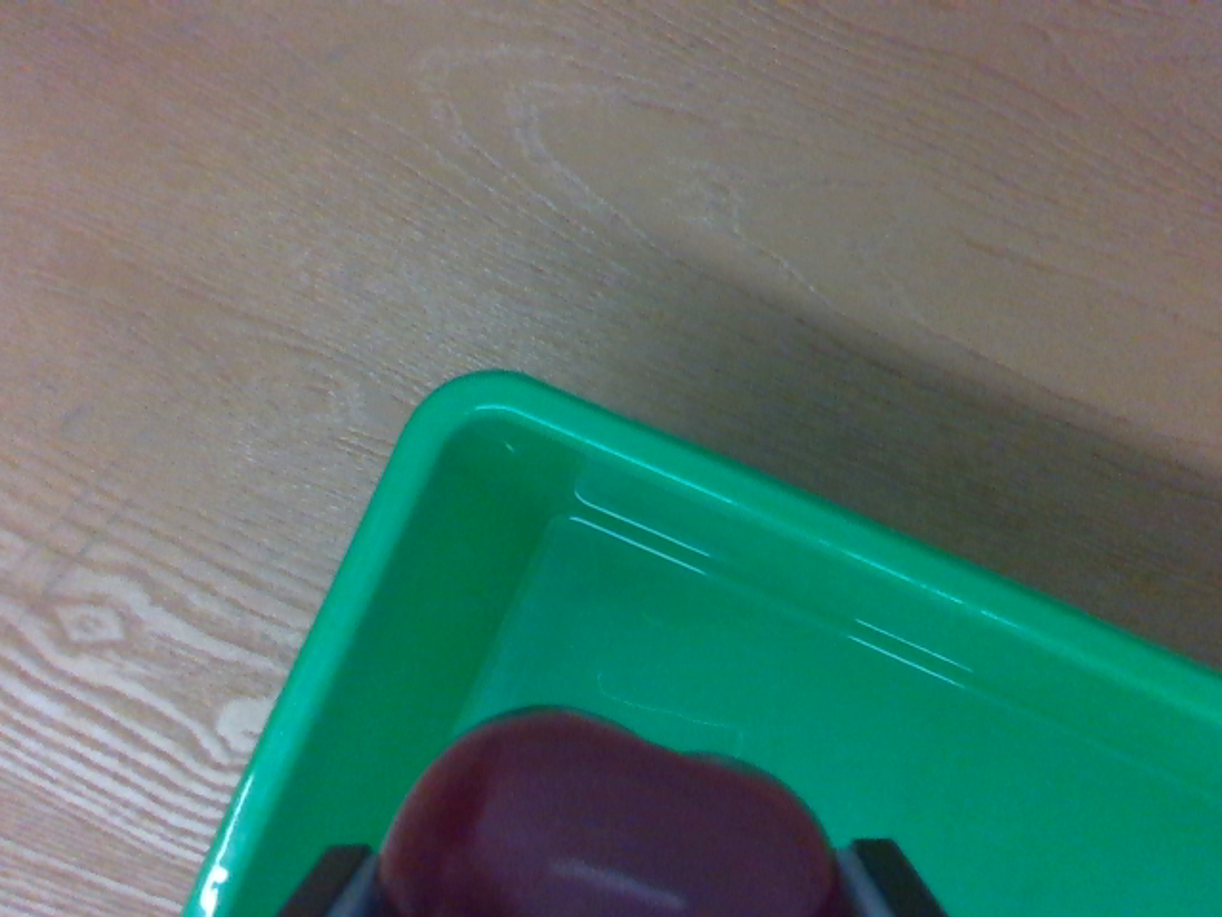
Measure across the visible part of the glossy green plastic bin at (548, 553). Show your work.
Real size ≈ 21.1 cm
Edges: (306, 644), (1144, 644)
Apparent size = 1144 − 306 = 838 px
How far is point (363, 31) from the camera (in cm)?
44.1
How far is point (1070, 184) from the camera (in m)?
0.423
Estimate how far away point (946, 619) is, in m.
0.319
